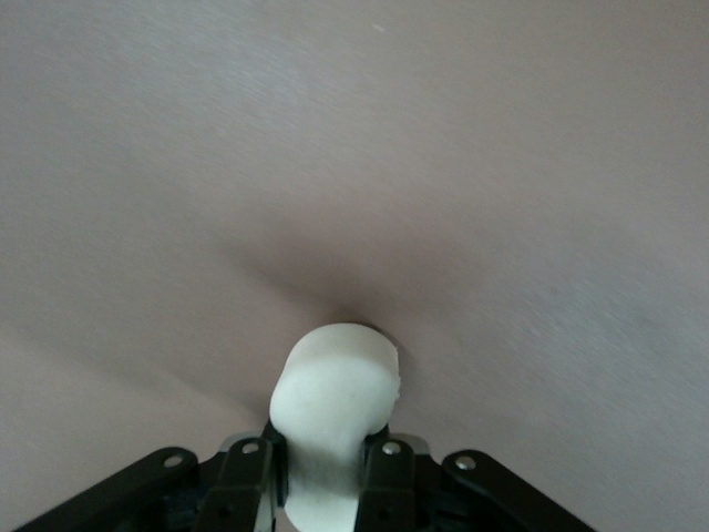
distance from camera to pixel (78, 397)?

0.159 m.

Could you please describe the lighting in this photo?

The lighting is rather dim and soft, with a blurry shadow on the plain surface.

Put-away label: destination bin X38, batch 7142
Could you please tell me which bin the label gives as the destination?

Bin X38

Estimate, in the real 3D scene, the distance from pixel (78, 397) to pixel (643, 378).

0.205 m.

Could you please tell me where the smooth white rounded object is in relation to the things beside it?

It is between the two black jaws.

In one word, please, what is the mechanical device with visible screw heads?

Gripper

